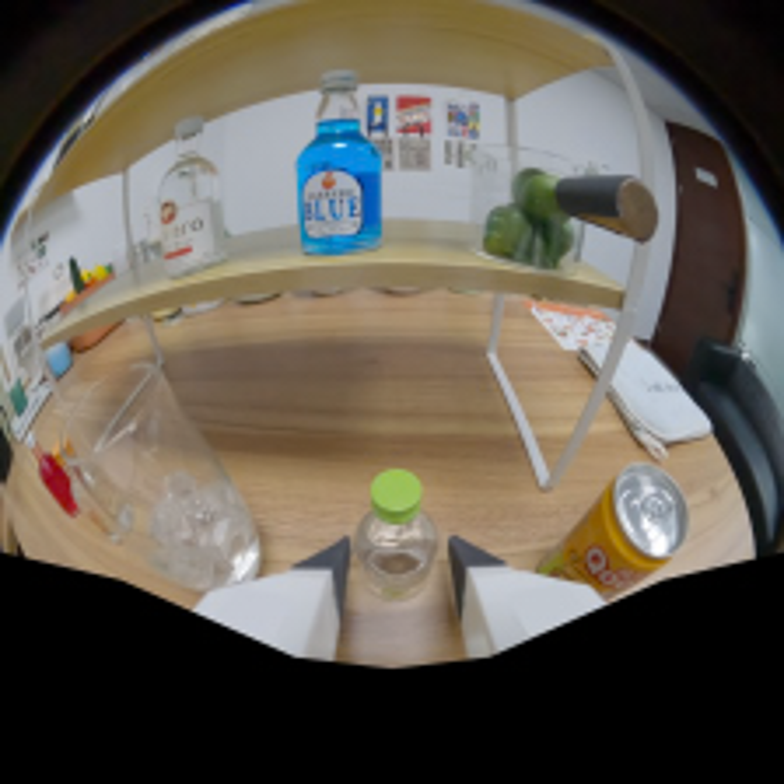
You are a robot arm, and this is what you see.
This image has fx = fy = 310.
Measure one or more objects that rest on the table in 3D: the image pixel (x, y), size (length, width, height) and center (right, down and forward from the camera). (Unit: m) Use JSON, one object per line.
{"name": "small bottle with green cap", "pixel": [397, 544], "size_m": [0.031, 0.029, 0.098], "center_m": [0.002, 0.078, 0.124]}

